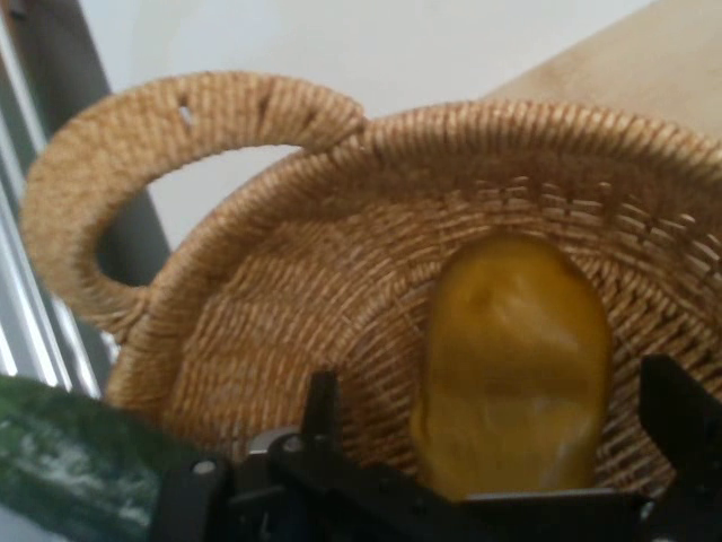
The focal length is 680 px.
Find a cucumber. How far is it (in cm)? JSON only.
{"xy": [68, 468], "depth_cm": 18.9}
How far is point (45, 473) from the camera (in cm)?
18.8
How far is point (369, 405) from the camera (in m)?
0.266
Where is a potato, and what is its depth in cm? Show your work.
Position in the image: (512, 363)
Opposite edges: (425, 356), (610, 389)
Span in pixels = sqrt((610 - 425)^2 + (389 - 356)^2) = 188 px
Physical span: about 5.4 cm
Distance = focal length * physical span / span in pixels = 680 * 5.4 / 188 = 19.5 cm
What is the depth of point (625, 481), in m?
0.230
